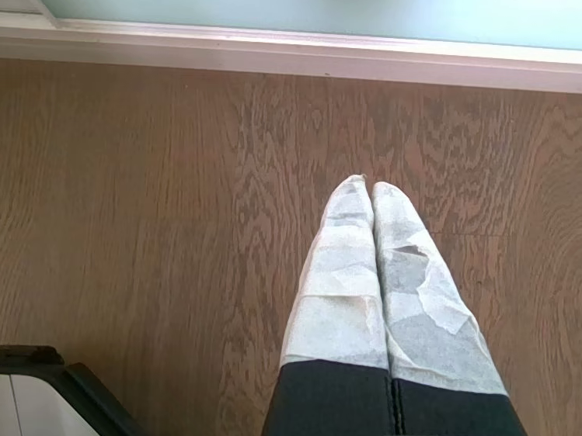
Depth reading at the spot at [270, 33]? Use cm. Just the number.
68.9
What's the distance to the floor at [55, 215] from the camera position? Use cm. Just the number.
73.2
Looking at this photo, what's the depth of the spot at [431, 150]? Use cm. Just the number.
73.2
